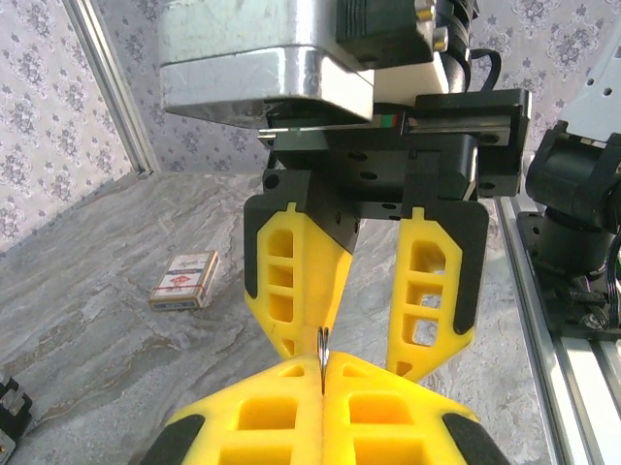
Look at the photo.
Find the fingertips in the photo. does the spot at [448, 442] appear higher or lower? lower
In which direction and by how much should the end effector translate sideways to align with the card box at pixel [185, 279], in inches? left 6.2 in
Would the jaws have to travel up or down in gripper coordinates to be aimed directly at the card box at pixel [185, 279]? down
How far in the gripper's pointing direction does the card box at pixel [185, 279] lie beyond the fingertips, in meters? 0.308 m
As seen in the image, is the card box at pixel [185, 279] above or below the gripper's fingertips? above
